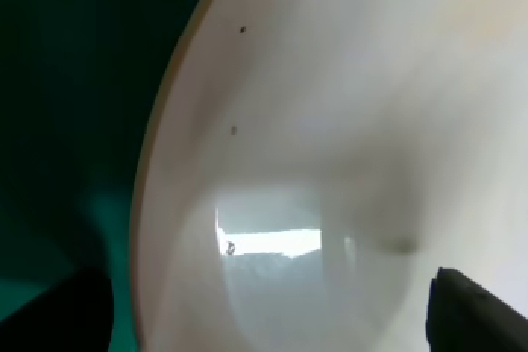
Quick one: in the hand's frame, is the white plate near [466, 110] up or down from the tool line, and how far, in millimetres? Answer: Shift 30 millimetres up.
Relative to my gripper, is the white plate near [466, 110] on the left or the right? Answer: That's right.
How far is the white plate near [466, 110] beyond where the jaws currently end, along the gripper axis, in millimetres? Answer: Approximately 20 millimetres.
